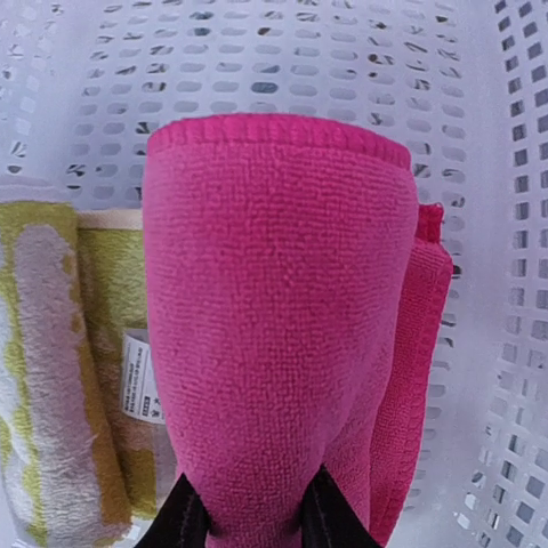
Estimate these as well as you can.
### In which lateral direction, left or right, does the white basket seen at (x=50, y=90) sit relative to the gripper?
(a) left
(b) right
(a)

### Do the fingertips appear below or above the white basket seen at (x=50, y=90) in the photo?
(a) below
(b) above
(a)

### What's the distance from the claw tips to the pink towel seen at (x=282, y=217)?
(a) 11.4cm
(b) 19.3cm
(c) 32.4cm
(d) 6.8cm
(d)

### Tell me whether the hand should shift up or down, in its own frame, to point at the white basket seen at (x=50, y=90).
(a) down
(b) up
(b)

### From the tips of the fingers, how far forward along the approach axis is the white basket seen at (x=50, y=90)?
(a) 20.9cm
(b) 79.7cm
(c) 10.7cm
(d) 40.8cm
(c)

